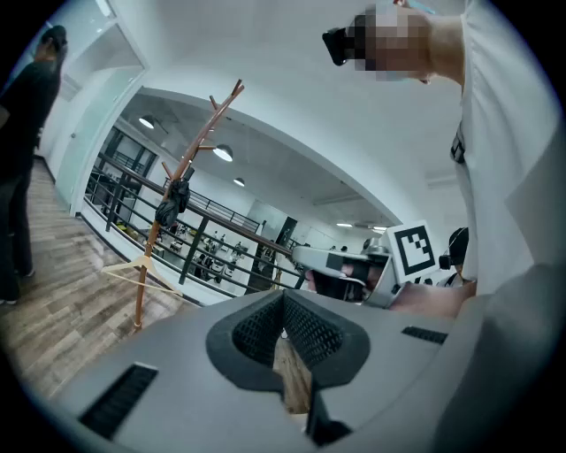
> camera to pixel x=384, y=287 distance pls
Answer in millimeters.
Close to 122 millimeters.
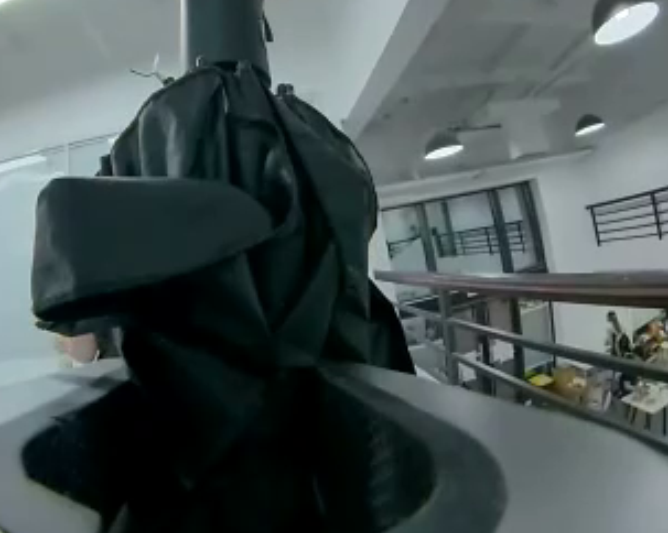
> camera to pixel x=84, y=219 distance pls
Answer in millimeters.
Close to 52 millimeters.
